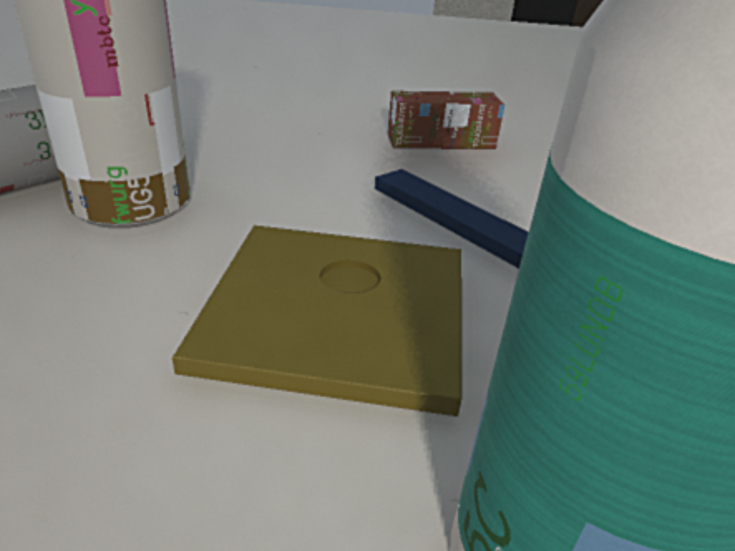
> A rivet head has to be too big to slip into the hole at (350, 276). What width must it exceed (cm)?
2.8
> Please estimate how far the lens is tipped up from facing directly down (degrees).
57
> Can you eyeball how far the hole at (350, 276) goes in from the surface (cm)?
0.4
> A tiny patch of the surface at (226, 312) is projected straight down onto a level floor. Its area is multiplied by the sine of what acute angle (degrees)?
90
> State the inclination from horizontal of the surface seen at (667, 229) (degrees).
90
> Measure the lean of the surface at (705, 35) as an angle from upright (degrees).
25
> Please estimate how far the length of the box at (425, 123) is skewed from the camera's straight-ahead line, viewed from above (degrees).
82
